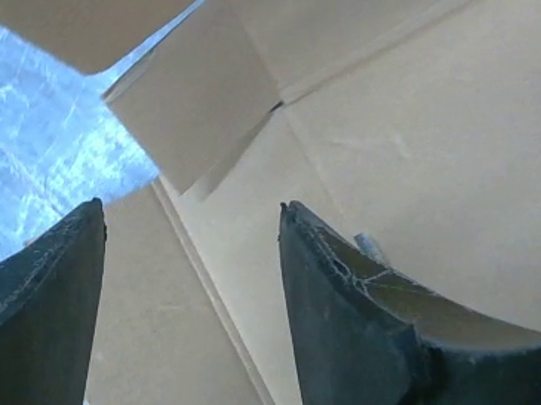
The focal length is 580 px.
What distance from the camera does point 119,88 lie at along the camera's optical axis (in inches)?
7.30

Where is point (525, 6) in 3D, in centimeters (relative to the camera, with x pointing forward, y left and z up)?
(22.8, -9.7, 7.5)

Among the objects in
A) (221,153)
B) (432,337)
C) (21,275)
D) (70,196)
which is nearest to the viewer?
(432,337)

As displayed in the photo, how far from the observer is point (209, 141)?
0.722ft

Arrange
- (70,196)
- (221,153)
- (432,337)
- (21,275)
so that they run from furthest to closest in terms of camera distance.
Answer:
(70,196) → (221,153) → (21,275) → (432,337)

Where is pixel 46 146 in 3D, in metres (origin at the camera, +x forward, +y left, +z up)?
(0.249, 0.100, 0.025)

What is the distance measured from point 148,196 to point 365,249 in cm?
9.2

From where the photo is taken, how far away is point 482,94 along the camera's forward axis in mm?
231

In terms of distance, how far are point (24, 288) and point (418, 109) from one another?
0.596 feet

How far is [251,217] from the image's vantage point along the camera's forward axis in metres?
0.241

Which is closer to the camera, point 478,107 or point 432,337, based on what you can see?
point 432,337

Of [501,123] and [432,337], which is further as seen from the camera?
[501,123]

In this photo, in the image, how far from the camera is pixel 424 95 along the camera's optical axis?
0.763 ft

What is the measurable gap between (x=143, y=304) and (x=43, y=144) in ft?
0.275

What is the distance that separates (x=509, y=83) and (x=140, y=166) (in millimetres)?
151

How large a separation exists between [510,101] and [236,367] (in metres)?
0.150

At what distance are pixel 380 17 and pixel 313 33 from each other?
27 mm

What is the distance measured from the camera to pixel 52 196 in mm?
250

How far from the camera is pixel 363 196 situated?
0.777ft

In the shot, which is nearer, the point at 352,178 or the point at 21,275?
the point at 21,275

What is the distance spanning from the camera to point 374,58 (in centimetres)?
23.4

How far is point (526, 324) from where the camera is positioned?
0.234 metres

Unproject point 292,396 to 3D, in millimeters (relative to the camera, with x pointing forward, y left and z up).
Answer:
(244, -8, -78)
